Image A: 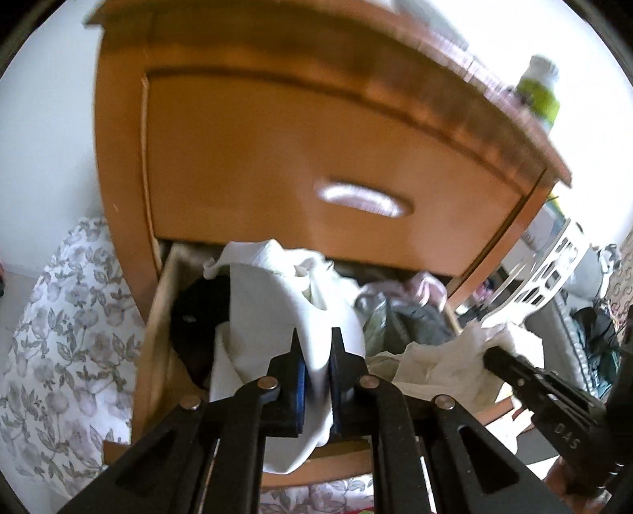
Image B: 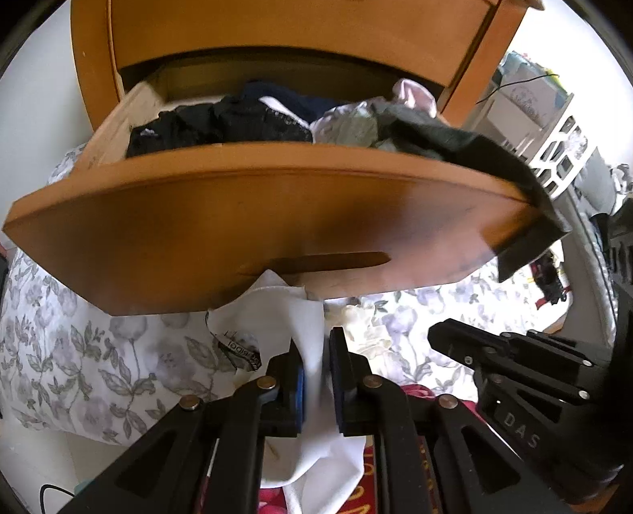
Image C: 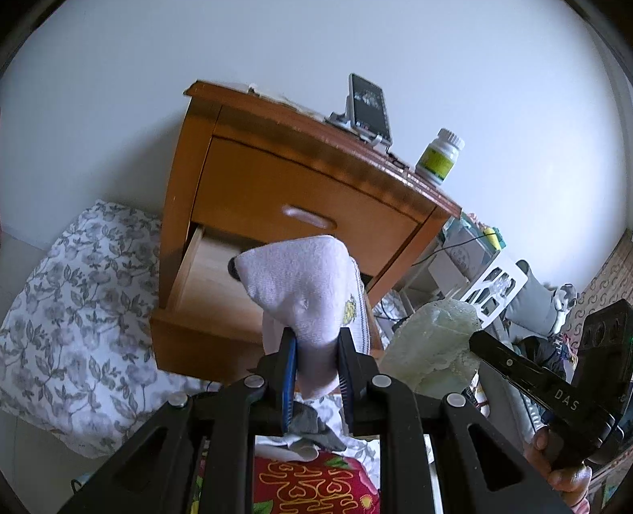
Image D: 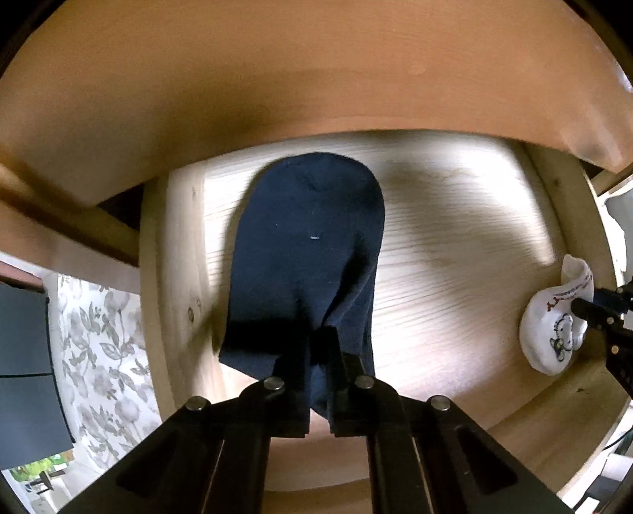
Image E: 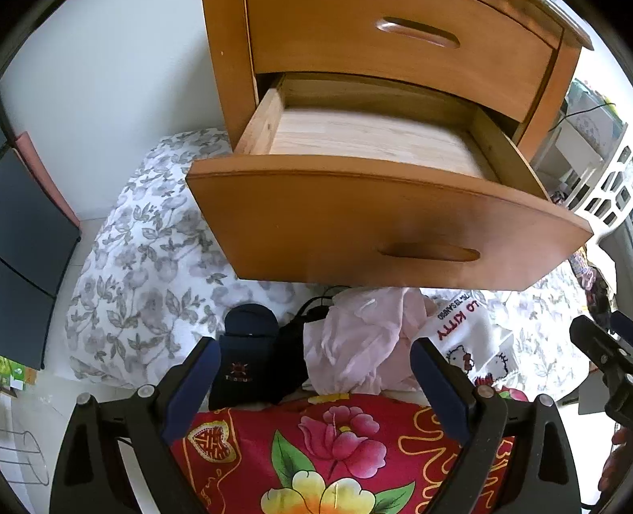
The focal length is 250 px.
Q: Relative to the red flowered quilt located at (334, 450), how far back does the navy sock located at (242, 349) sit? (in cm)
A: ~17.7cm
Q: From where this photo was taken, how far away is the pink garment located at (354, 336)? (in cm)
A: ~25.4cm
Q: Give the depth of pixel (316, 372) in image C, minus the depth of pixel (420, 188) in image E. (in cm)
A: -2.9cm
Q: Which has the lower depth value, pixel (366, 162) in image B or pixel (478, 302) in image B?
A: pixel (366, 162) in image B
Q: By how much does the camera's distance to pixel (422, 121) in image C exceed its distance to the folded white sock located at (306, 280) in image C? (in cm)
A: ~52.5cm
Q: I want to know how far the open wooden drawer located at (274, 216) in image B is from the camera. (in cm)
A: ~10.3cm
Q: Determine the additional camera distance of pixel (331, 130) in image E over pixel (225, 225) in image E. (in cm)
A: ~14.5cm
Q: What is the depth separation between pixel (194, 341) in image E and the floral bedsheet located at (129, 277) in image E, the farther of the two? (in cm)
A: ~5.2cm
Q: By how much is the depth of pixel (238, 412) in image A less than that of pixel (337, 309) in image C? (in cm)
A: 5.8cm
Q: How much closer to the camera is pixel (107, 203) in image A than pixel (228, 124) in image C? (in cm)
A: 13.4cm
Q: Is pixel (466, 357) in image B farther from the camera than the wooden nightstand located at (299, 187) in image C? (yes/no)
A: no
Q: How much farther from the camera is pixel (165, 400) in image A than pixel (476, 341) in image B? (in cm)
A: 6.6cm
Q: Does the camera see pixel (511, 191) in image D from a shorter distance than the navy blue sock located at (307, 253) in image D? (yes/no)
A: no
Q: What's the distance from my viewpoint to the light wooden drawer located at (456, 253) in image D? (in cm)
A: ~16.3cm
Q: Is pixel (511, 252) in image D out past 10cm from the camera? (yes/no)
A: yes
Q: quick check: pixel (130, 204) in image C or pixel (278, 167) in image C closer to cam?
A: pixel (278, 167) in image C
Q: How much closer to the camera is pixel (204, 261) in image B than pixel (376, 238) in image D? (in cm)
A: 3.4cm
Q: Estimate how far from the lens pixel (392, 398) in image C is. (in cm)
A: ~6.5cm
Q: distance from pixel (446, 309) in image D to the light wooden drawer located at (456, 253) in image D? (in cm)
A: ~4.4cm
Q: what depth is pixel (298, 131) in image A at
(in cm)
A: ~15.1cm
